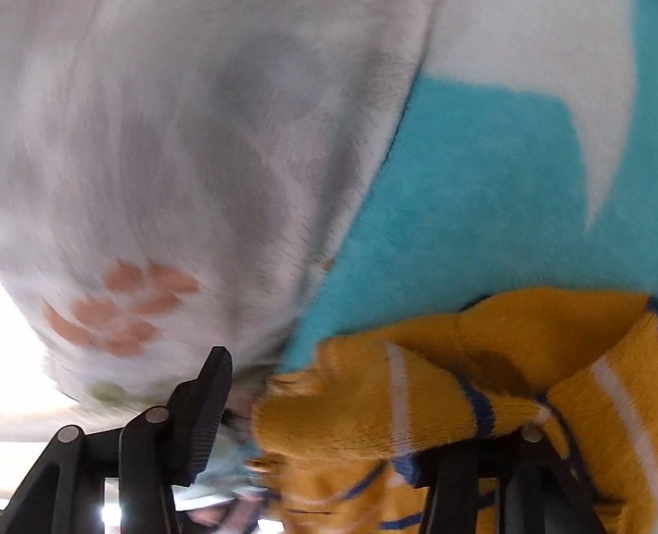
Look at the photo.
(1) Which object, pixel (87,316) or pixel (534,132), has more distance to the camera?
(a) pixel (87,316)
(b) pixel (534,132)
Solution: (a) pixel (87,316)
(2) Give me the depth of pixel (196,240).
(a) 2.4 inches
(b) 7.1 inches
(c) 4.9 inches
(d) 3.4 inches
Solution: (c) 4.9 inches
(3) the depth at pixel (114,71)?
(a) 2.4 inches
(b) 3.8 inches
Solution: (a) 2.4 inches
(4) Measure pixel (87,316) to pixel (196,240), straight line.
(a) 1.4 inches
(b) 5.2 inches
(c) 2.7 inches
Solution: (c) 2.7 inches
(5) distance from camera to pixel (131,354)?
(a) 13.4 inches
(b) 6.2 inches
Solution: (b) 6.2 inches
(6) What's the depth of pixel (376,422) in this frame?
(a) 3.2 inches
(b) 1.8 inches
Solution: (a) 3.2 inches
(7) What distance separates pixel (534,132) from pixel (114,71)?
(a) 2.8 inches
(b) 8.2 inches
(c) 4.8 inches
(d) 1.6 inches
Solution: (c) 4.8 inches
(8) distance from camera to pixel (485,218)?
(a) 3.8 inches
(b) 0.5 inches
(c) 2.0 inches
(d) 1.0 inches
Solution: (a) 3.8 inches
